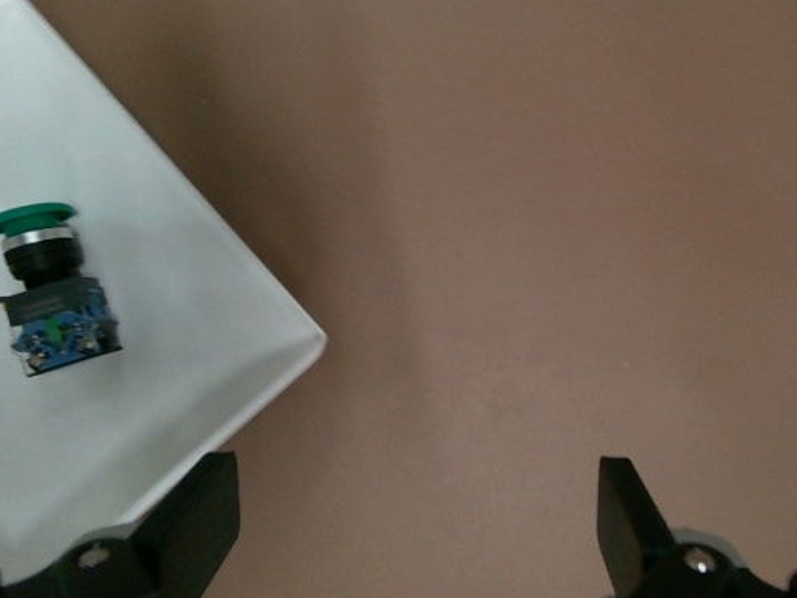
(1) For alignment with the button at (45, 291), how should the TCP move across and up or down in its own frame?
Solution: 0.190 m to the left; 0.024 m up
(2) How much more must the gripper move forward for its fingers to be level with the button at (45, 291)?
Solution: 0.135 m
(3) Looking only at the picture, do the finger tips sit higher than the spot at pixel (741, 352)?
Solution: no
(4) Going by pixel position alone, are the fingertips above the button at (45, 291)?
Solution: no
